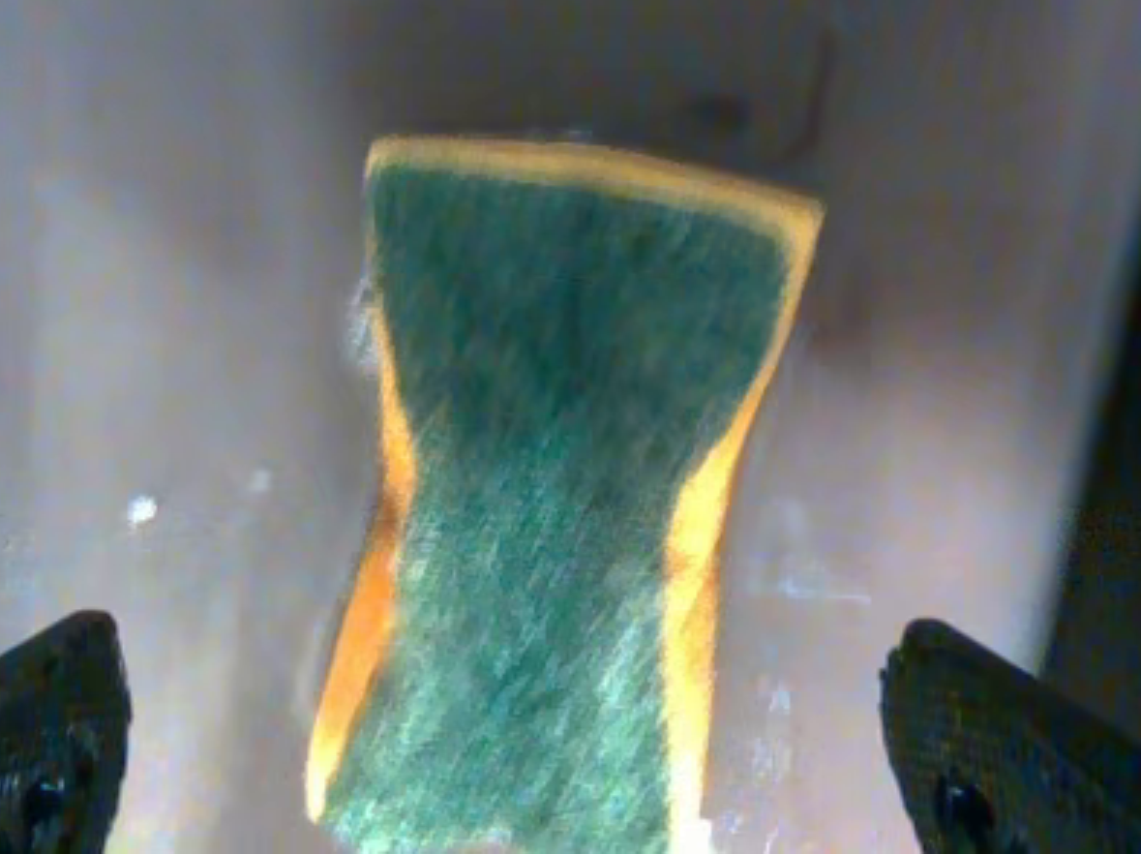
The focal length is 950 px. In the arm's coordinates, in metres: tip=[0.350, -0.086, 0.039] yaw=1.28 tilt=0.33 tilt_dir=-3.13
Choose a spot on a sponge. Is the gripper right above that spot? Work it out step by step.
Sponge: pixel (587, 268)
Where the gripper would land: (516, 591)
Error right in the picture ≈ 0.008 m
Error up in the picture ≈ 0.039 m
Picture right, in the arm's axes = (cos(yaw), sin(yaw)) = (cos(1.28), sin(1.28)) = (0.287, 0.958)
Picture up, in the arm's axes = (-sin(yaw), cos(yaw)) = (-0.958, 0.287)
Move = error right × picture right + error up × picture up = 0.008 × (0.287, 0.958) + 0.039 × (-0.958, 0.287) = (-0.035, 0.019) m
Target = tip + move = (0.350, -0.086) + (-0.035, 0.019) = (0.315, -0.067) m
Length of the move = √((-0.035)² + 0.019²) = 0.040 m
Lined up (within 0.02 m)? 0.040 ≥ 0.02, so no
